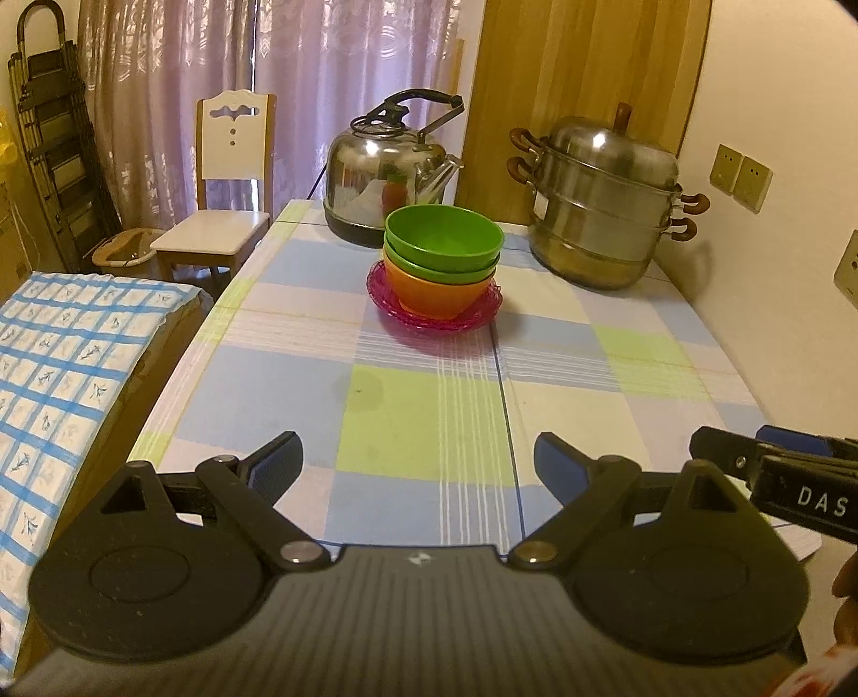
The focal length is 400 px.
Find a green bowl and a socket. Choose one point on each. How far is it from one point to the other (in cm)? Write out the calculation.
Green bowl: pixel (433, 236), depth: about 54.0 cm
Socket: pixel (728, 161), depth: about 54.6 cm
Gap in the image plane: about 62.0 cm
Depth gap = 54.6 - 54.0 = 0.6 cm
Straight-line distance = sqrt(gap in the image plane^2 + depth gap^2) = sqrt(62.0^2 + 0.6^2) = 62.0 cm
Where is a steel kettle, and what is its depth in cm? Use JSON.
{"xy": [385, 165], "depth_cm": 60.6}
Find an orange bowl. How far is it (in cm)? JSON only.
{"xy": [436, 301], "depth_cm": 47.2}
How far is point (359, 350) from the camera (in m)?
0.480
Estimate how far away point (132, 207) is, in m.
1.650
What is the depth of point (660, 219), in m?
0.570
